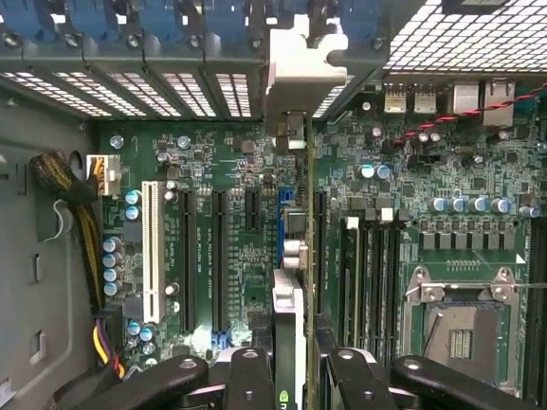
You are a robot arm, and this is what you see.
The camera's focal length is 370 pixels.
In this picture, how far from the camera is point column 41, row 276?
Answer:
18.3 cm
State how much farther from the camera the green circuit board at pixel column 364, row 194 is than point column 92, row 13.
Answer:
12.9 cm
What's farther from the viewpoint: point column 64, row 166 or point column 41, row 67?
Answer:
point column 64, row 166
